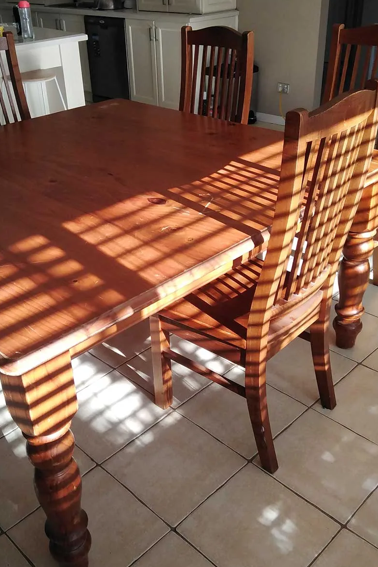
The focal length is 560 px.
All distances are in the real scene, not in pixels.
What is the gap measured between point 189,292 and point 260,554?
0.71m

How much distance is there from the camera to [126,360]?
2.13 m

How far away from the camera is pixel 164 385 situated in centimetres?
184

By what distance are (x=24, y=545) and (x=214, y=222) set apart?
3.21 ft

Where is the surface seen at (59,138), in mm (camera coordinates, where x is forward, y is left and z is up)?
(2035, 476, 532)

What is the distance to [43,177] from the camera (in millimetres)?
1694

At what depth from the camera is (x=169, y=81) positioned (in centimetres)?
484

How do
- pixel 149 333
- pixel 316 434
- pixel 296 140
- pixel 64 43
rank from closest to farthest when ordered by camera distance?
pixel 296 140 < pixel 316 434 < pixel 149 333 < pixel 64 43

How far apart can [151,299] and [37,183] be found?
725 millimetres

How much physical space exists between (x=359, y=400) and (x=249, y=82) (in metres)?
1.31

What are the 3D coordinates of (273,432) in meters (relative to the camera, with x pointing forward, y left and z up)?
(1.77, -0.27, -0.47)

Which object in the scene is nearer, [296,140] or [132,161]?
[296,140]

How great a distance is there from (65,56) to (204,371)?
2.78 meters

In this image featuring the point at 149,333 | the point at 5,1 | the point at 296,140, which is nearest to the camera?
the point at 296,140

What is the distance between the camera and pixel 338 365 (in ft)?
6.74

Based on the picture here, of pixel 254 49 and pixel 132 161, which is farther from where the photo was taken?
pixel 254 49

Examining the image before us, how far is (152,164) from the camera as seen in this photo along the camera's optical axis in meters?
1.78

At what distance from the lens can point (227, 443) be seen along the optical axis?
1.75 metres

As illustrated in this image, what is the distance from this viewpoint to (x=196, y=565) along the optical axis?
1.39m

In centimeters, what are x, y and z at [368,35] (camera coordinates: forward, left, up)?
(221, -70, 97)

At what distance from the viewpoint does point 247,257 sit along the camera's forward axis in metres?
1.38

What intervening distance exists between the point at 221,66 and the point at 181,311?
1.21 metres
